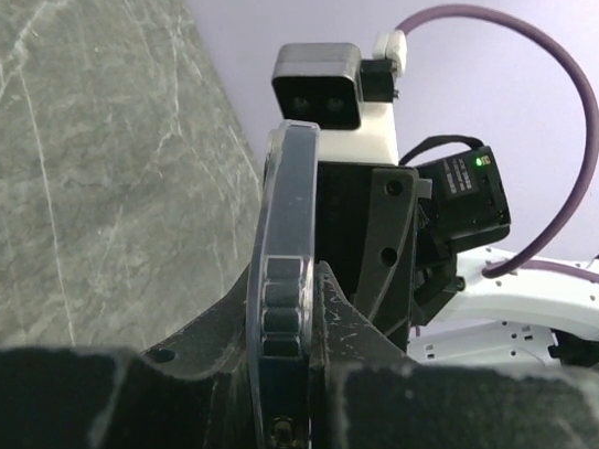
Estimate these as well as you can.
the surface at (270, 250) depth	93 millimeters
the surface at (506, 33) depth	669 millimeters
the surface at (71, 269) depth	412 millimeters
the surface at (105, 329) depth	423 millimeters
the surface at (20, 371) depth	34 millimeters
the surface at (306, 34) depth	748 millimeters
the surface at (375, 175) camera depth	230 millimeters
